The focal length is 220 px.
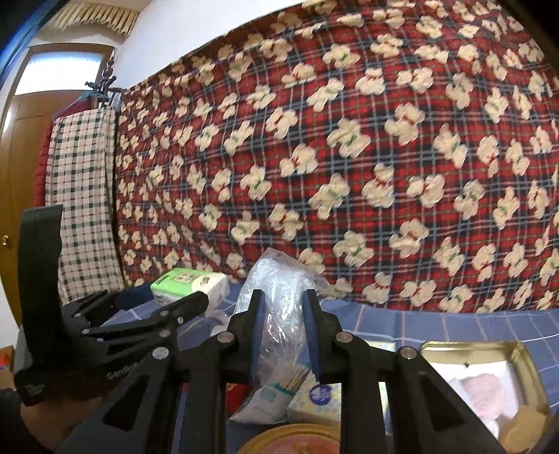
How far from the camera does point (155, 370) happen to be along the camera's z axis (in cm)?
5.5

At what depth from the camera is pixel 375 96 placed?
11.68 inches

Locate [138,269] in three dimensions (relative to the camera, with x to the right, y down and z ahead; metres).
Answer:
(-0.637, 0.127, 0.796)

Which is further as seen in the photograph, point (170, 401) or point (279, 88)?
point (279, 88)

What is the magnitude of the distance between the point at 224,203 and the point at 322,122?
28.7 centimetres

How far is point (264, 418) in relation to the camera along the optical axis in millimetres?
159

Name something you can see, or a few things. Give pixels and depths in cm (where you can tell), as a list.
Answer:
- open gold tin [524, 370]
- dotted tissue box [314, 402]: 16.0 cm
- crumpled clear plastic bag [280, 297]
- round gold lid [297, 440]

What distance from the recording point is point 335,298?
44.8cm

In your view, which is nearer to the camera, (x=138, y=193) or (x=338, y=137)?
(x=338, y=137)

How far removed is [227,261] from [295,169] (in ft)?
0.996

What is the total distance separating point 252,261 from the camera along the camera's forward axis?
20.07 inches

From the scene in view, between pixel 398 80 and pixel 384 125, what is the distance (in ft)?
0.348

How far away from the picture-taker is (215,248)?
55.6 cm

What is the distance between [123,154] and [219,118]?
2.023ft

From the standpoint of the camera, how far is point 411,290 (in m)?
0.375

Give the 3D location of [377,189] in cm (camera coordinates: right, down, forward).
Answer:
(17.0, -9.1, 34.7)

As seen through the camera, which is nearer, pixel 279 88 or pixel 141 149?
pixel 279 88

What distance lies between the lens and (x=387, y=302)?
1.333 feet
